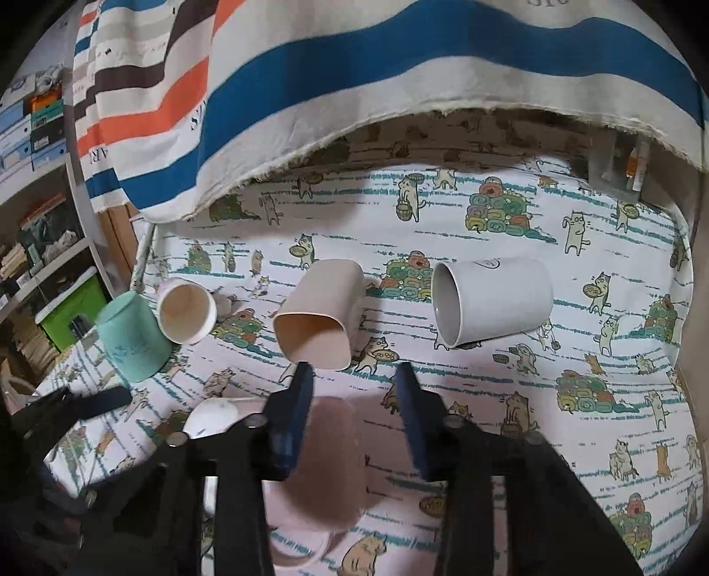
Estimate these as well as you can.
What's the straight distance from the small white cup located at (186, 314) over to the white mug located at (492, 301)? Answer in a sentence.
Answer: A string stretched from the small white cup located at (186, 314) to the white mug located at (492, 301) would measure 347 mm.
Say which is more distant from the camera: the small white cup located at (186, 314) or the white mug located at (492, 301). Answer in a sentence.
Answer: Out of the small white cup located at (186, 314) and the white mug located at (492, 301), the one further from the camera is the small white cup.
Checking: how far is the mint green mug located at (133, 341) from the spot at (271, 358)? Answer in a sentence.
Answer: The distance of the mint green mug located at (133, 341) from the spot at (271, 358) is about 171 mm.
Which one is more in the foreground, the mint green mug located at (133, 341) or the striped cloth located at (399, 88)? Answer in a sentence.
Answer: Measured from the camera, the closer of the mint green mug located at (133, 341) and the striped cloth located at (399, 88) is the striped cloth.
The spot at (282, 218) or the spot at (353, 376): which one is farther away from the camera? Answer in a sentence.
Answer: Comparing the spot at (282, 218) with the spot at (353, 376), the object at greater depth is the spot at (282, 218).
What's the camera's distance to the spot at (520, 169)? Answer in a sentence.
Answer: From the viewpoint of this photo, the spot at (520, 169) is 247 mm away.
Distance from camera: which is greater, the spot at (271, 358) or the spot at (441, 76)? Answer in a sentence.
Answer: Depth comparison of the spot at (271, 358) and the spot at (441, 76): the farther is the spot at (271, 358).
